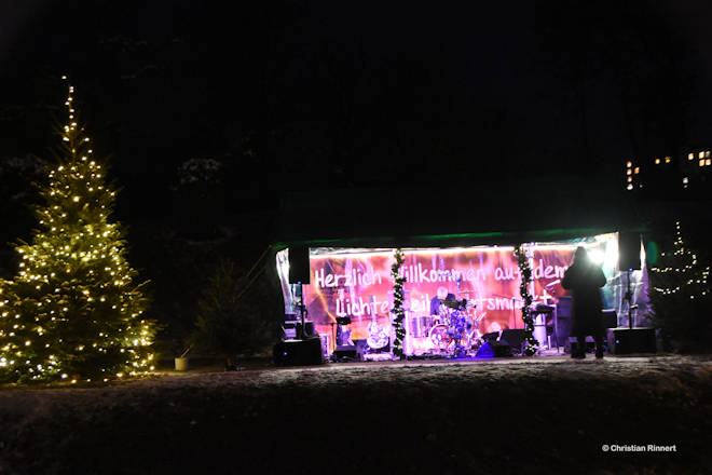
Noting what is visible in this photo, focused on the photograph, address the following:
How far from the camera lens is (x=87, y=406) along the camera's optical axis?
296 inches

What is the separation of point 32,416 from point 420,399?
4.32 meters

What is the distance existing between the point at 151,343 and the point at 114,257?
174 centimetres

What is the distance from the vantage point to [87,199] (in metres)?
12.2

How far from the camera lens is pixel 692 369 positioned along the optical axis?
26.9 feet

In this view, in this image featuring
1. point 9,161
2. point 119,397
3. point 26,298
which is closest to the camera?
point 119,397

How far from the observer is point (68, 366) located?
11.2 metres

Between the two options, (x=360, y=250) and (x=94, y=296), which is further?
(x=360, y=250)

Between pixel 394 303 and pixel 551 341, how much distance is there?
356 centimetres

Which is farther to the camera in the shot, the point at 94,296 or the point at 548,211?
the point at 548,211

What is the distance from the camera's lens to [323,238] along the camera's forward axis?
43.9 ft

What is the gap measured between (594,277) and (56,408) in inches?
330

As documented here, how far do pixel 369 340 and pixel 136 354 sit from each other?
15.7 feet

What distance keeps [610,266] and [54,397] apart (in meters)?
11.2

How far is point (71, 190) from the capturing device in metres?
12.1

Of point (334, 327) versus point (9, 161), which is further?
point (9, 161)

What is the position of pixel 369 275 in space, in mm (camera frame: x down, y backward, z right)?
(881, -15031, 310)

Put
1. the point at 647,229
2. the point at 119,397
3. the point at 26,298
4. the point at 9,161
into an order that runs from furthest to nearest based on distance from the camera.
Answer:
1. the point at 9,161
2. the point at 647,229
3. the point at 26,298
4. the point at 119,397

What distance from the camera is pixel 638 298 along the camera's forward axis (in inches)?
534

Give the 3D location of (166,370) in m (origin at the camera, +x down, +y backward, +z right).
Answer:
(2.74, -13.46, -3.90)

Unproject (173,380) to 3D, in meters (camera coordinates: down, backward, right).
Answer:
(2.09, -9.55, -2.67)

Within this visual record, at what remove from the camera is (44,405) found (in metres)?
7.62

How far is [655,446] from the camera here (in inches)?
253
